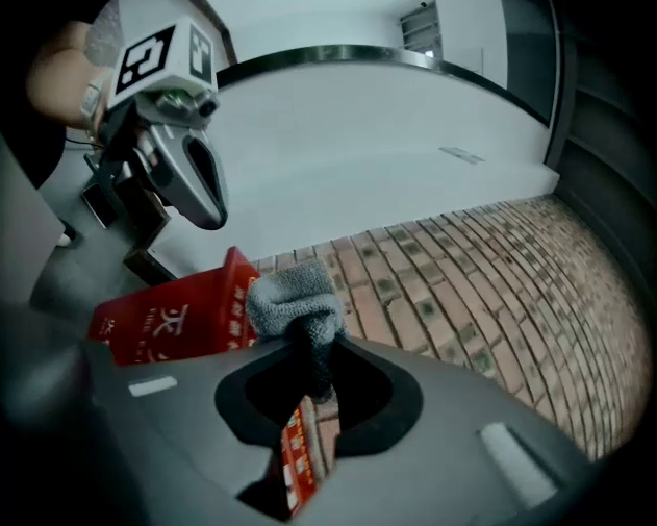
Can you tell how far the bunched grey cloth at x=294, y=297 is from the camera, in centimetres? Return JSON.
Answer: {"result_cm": 10.4}
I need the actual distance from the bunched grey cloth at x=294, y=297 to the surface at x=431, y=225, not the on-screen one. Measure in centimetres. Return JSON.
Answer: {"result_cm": 53.1}
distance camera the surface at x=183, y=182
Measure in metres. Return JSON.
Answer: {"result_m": 0.083}
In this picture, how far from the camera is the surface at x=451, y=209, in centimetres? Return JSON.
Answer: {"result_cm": 49.4}
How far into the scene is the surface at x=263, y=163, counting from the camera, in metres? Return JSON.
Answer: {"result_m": 0.414}
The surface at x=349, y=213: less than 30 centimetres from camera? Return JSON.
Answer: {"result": false}
